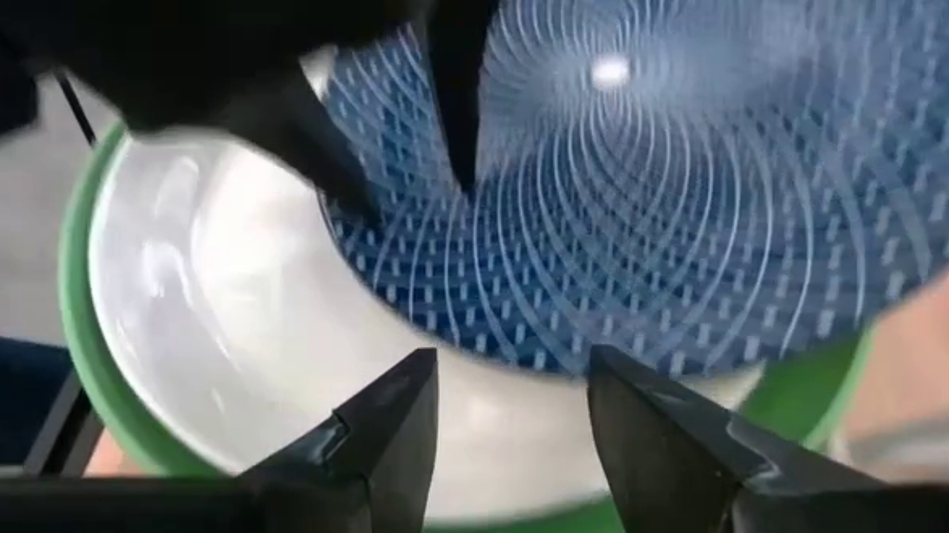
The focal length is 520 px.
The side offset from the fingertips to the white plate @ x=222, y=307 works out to 3.8 in left.
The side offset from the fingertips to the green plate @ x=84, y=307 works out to 5.1 in left.
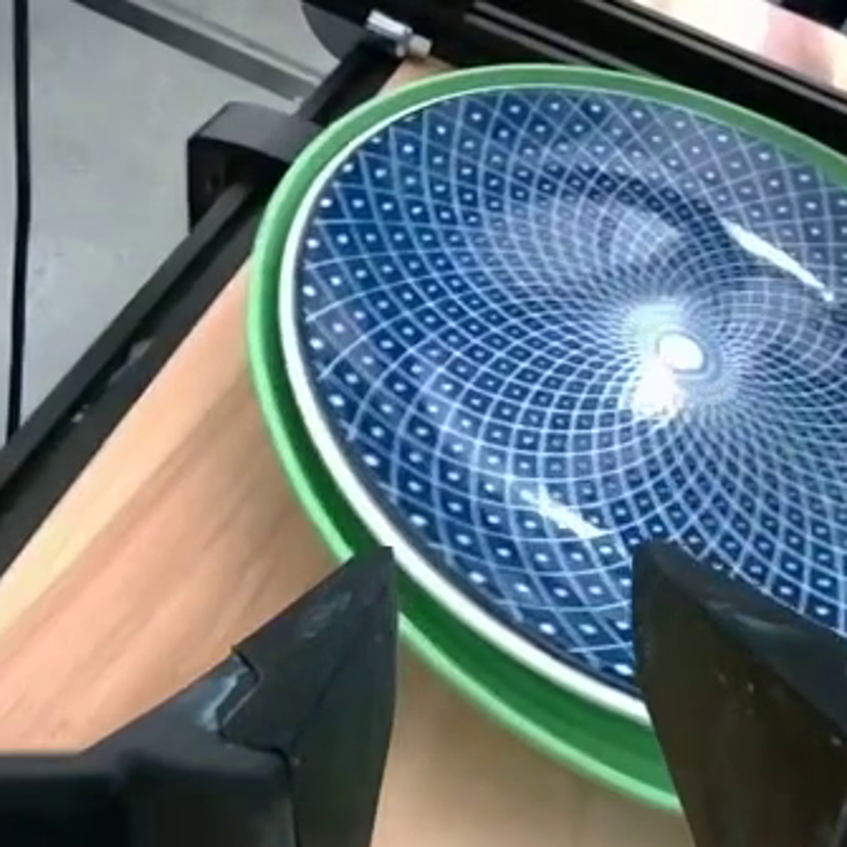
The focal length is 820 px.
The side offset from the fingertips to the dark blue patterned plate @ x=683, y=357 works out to 2.7 in right.
